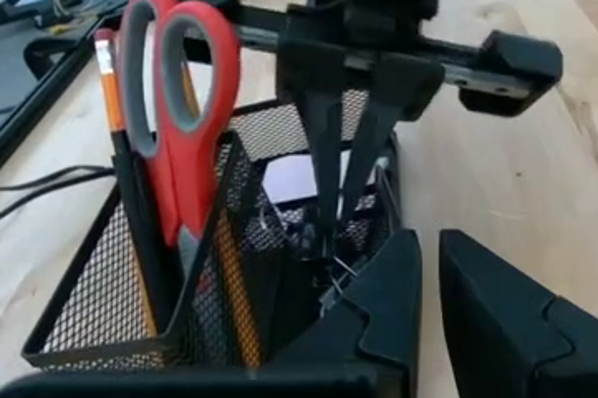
left or right to line up w/ the red-handled scissors? Reply in plain English.
The red-handled scissors is positioned to the gripper's left.

Given the gripper's current pointing direction, how far ahead of the fingertips is the red-handled scissors? Answer in cm. Reply in plain English.
Along the tool axis, the red-handled scissors sits beyond the tool tip by 8 cm.

